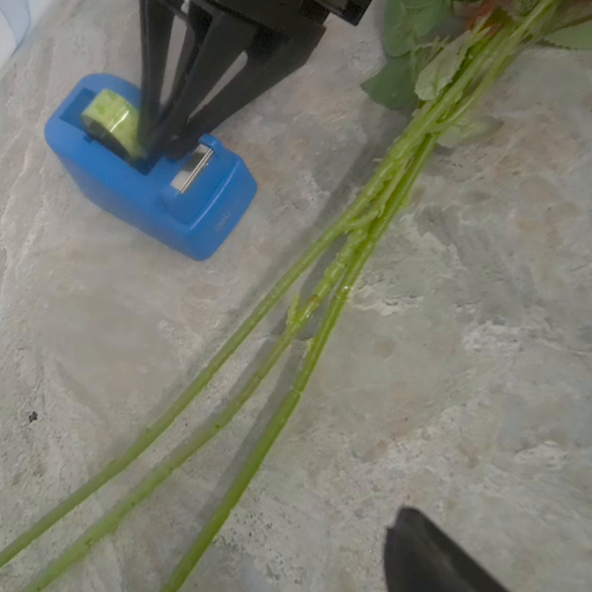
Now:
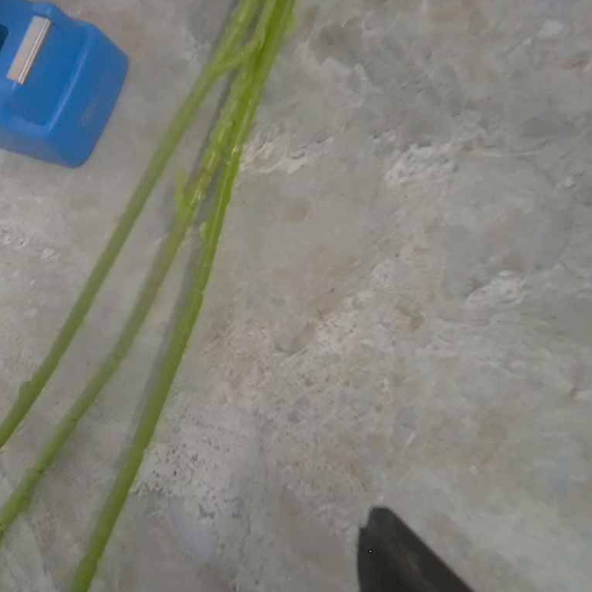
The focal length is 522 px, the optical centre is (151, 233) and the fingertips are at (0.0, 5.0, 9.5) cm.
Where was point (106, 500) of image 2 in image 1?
[190, 543]
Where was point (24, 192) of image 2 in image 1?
[150, 268]
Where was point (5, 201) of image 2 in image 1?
[132, 271]
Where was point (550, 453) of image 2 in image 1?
out of view
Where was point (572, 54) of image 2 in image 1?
out of view
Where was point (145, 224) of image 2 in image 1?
[259, 326]
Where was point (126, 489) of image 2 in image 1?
[209, 538]
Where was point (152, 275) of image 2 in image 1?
[255, 367]
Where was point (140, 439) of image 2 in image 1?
[228, 500]
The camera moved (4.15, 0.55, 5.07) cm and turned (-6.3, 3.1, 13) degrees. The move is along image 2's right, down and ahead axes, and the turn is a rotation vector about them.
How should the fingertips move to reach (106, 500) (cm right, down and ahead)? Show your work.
In image 1: (190, 543)
Lens distortion: small
Without the rotation = (190, 543) rotated by (6.3, -3.1, -13) degrees = (219, 456)
Shift in x = 219 − 106 = 113 px
Pixels from centre = 219 − 151 = 68 px
Depth = (focal length × move right − pixels from centre × move ahead) / shift = (522 × 4.15 − 68 × 5.07) / 113 = (2166.3 − 344.76) / 113 = 1821.54 / 113 = 16.1 cm
Right of the camera ≈ -1.4 cm
Down from the camera ≈ 7.7 cm
Offset = (right, down, depth) − fingertips = (-1.4, 7.7, 16.1) − (0.0, 5.0, 9.5) = (-1.4, 2.7, 6.6) cm
Between the fingers? no
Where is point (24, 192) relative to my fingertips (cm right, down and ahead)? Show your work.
In image 1: (150, 268)
Lens distortion: small
Without the rotation = (150, 268) rotated by (6.3, -3.1, -13) degrees = (123, 214)
Shift in x = 123 − 24 = 99 px
Pixels from centre = 123 − 151 = -28 px
Depth = (focal length × move right − pixels from centre × move ahead) / shift = (522 × 4.15 − (-28) × 5.07) / 99 = (2166.3 − (-141.96)) / 99 = 2308.26 / 99 = 23.3 cm
Right of the camera = (x − centre x) × depth / focal length = (24 − 151) × 23.3 / 522 = -5.7 cm
Down from the camera = (y − centre y) × depth / focal length = (192 − 233) × 23.3 / 522 = -1.8 cm
Offset = (right, down, depth) − fingertips = (-5.7, -1.8, 23.3) − (0.0, 5.0, 9.5) = (-5.7, -6.8, 13.8) cm
Between the fingers? no
